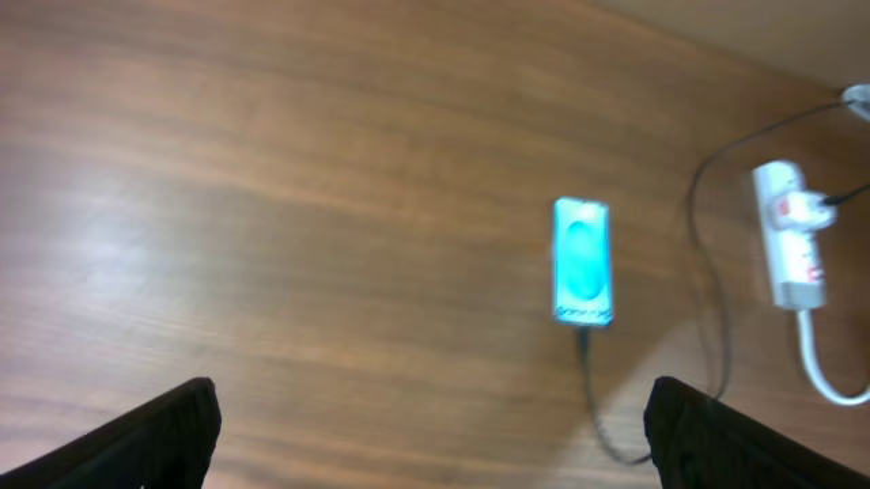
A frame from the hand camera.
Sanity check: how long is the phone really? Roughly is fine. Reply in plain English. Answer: The real-world length of the phone comes to approximately 15 centimeters.
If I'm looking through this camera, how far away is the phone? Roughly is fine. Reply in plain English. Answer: From the lens, the phone is about 52 centimeters away.
